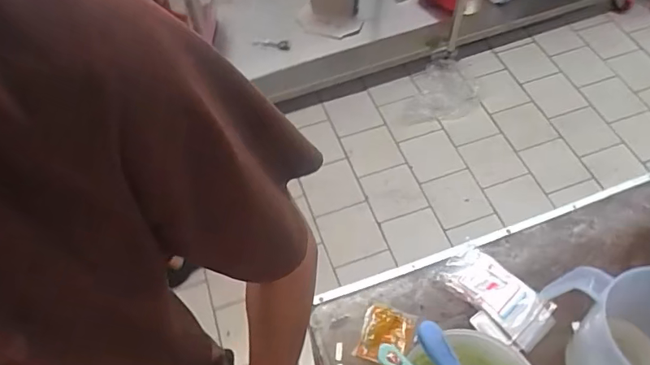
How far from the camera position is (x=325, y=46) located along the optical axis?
1927 millimetres

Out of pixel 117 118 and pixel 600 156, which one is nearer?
pixel 117 118

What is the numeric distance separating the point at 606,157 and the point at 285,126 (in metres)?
1.77

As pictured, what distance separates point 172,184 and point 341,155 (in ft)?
5.33

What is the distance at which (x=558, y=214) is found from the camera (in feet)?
2.57

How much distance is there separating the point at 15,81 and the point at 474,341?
543 mm

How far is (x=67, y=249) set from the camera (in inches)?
8.38

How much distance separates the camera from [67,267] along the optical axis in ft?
0.72

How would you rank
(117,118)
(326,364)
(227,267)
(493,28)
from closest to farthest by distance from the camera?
(117,118) → (227,267) → (326,364) → (493,28)

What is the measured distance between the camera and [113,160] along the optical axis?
19.9 cm

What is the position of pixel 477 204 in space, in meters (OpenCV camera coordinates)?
(0.532, 0.076, 1.663)

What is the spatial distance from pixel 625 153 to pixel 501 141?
43.7 centimetres

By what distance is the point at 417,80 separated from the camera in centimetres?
193.9

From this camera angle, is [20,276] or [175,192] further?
[175,192]

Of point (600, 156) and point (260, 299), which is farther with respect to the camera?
point (600, 156)

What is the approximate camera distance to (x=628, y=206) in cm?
77.5

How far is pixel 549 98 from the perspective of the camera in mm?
1899

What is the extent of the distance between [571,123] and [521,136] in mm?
200

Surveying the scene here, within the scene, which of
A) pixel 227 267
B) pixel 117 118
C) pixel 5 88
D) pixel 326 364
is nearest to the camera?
pixel 5 88

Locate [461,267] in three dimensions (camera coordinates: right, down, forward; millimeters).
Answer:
(207, 129, 725)

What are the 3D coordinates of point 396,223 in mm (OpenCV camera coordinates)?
(255, 143, 1690)

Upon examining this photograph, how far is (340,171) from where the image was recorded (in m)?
1.81
